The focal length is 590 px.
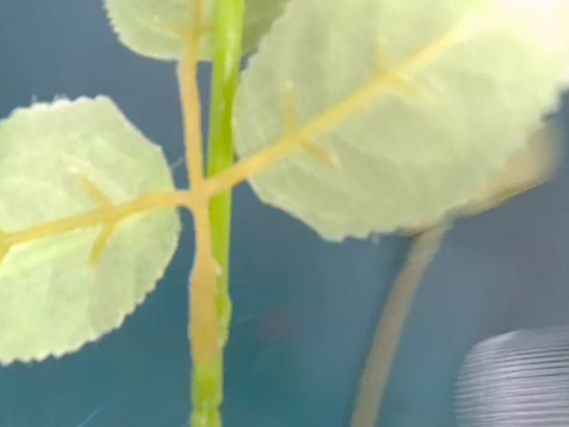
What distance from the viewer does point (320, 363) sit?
32.7 centimetres

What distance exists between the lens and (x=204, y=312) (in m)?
0.091

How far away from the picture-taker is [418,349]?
357mm

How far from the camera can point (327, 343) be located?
0.332 meters

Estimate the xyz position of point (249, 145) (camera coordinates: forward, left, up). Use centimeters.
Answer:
(8.6, 0.6, 1.0)

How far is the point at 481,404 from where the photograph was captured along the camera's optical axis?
0.364 meters

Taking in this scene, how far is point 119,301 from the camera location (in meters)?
0.087

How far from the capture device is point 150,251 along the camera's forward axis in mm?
88

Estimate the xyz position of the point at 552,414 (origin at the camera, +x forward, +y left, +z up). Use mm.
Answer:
(318, -125, -89)

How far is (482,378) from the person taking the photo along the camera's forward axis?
37.1cm

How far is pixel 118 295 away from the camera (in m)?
0.087
